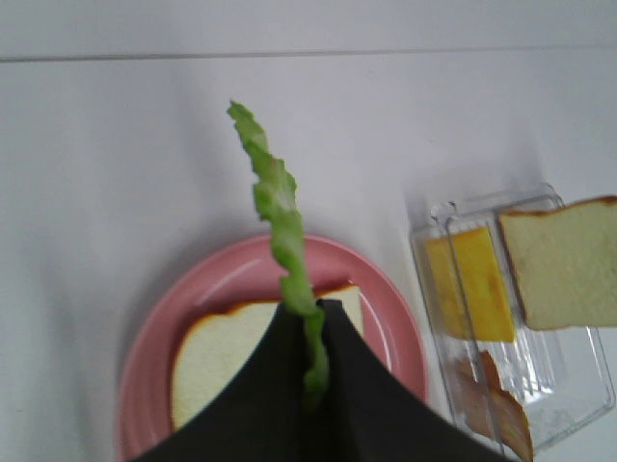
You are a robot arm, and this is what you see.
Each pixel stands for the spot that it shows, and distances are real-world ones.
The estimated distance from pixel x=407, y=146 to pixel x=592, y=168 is ten inches.
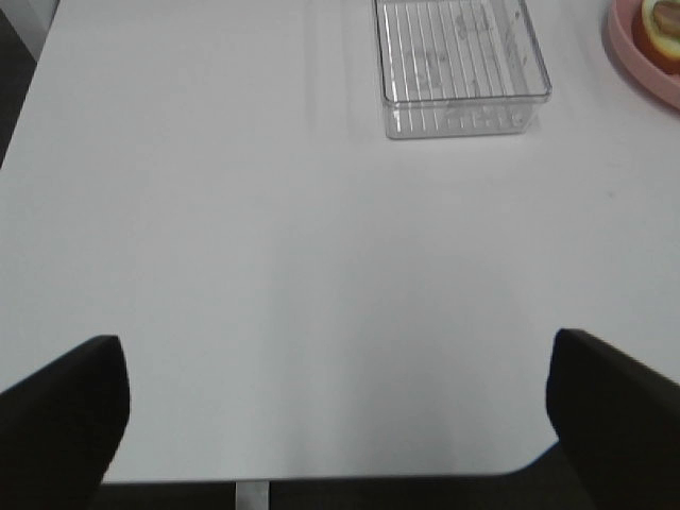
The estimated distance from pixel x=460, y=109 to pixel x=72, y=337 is thirteen inches.
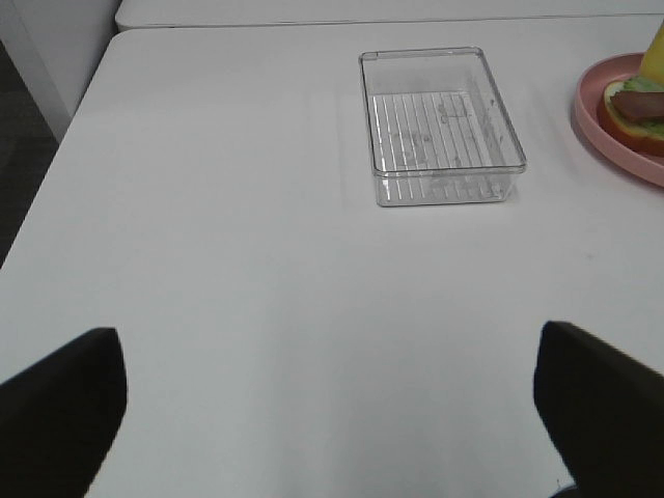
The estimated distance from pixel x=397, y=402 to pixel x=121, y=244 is eleven inches.
